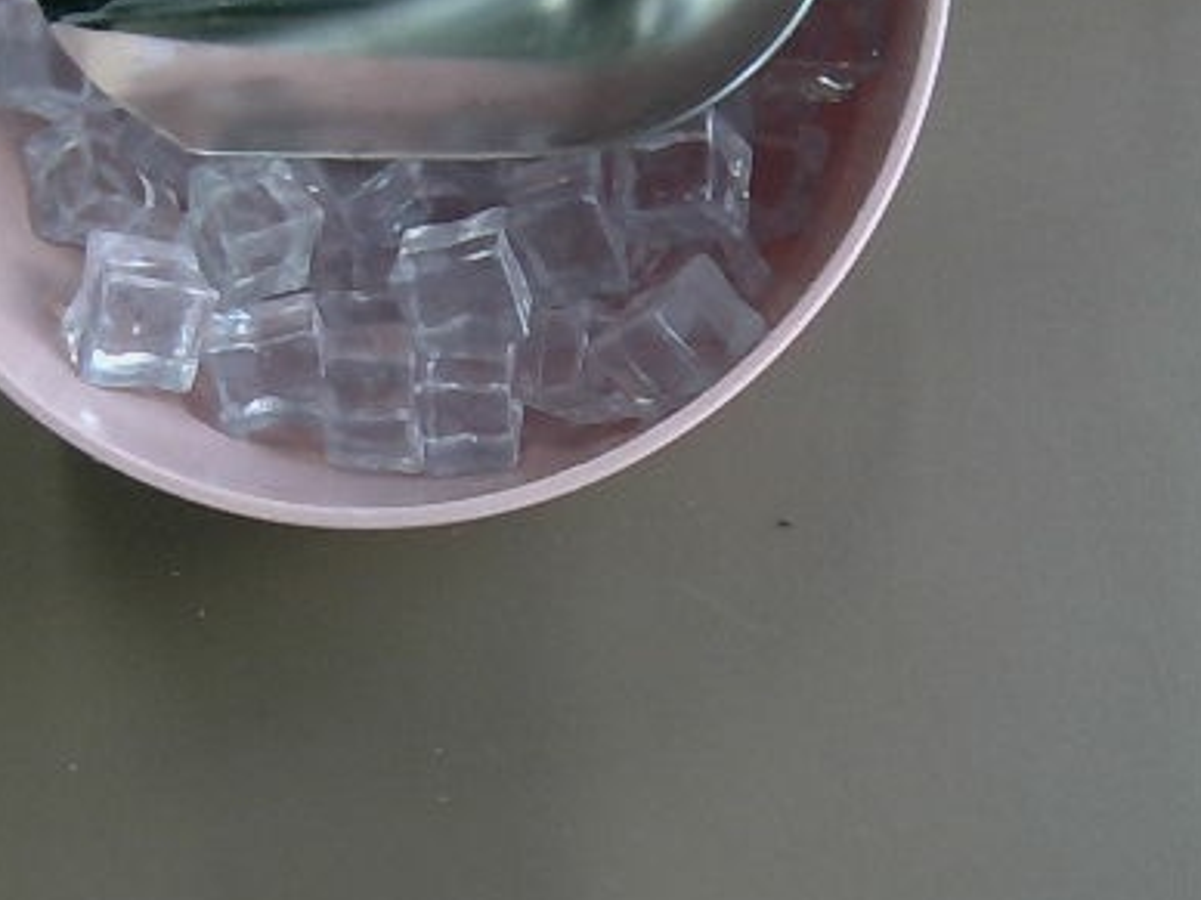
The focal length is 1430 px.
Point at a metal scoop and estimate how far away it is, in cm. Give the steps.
Location: (258, 29)
Endpoints: (57, 32), (787, 32)
Size in the image = 787 - 57 = 730 px
Physical size ≈ 13.9 cm
Depth = focal length * physical size / size in the image = 1430 * 13.9 / 730 = 27.2 cm
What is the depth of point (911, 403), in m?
0.341
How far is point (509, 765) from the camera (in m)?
0.348
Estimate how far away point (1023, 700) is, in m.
0.339
